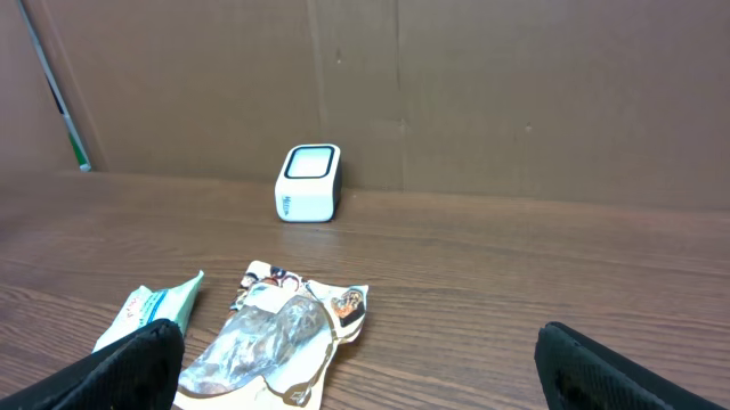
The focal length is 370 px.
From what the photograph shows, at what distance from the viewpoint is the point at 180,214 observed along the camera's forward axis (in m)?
0.64

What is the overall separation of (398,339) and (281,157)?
484 millimetres

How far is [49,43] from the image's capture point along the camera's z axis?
834mm

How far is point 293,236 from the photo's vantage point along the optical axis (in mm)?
538

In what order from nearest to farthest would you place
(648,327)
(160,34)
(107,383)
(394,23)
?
(107,383), (648,327), (394,23), (160,34)

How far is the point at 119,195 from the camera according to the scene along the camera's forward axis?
2.452 ft

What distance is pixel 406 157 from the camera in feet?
2.09

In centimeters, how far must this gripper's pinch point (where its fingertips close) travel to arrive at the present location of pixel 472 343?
27.2

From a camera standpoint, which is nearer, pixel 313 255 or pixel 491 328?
pixel 491 328

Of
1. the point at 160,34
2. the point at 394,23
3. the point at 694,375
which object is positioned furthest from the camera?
the point at 160,34

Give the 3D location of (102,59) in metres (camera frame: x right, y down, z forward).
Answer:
(-0.565, -0.313, 0.797)

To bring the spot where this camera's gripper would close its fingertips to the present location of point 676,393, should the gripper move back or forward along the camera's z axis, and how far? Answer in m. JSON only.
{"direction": "back", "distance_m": 0.035}

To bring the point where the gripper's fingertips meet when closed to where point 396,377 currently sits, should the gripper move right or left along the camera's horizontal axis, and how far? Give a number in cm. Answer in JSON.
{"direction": "right", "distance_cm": 2.9}

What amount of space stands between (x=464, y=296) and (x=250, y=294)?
0.22 metres

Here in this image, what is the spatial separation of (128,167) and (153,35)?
14.05 inches

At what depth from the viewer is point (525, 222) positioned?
524 mm

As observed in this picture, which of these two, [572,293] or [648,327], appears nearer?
[648,327]

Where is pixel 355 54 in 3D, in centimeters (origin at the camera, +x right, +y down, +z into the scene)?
(-1.0, -24.0, 59.2)

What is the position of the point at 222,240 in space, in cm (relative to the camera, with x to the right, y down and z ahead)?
(-20.2, 5.4, 53.8)

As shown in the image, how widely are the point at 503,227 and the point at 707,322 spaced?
0.758 feet

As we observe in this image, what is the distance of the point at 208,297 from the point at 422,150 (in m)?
0.40

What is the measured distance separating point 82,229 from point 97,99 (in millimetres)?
405

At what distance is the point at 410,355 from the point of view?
32.4cm

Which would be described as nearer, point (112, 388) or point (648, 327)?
point (112, 388)

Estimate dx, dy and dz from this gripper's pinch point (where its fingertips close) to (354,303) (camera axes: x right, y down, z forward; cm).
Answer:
(-0.7, 5.9, 25.4)

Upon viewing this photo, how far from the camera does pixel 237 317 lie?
34.1 centimetres

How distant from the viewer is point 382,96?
60.6cm
